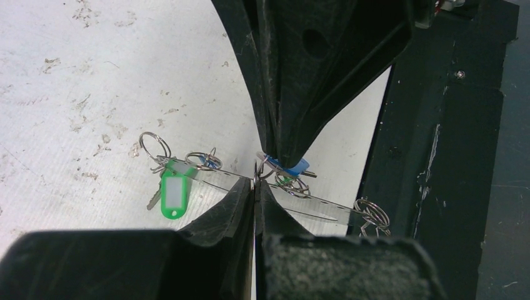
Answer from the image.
Query: Longest visible extent of the green key tag at (175, 180)?
(1) 5.1cm (2) 30.0cm (3) 16.6cm (4) 9.2cm
Result: (1)
Query: Not the length, the width: how wide is the green key tag at (175, 180)?
(1) 3.7cm (2) 2.6cm
Result: (2)
Query: What's the depth to the green key tag at (175, 180)?
(1) 14.7cm (2) 8.4cm (3) 25.5cm (4) 44.5cm
Result: (3)
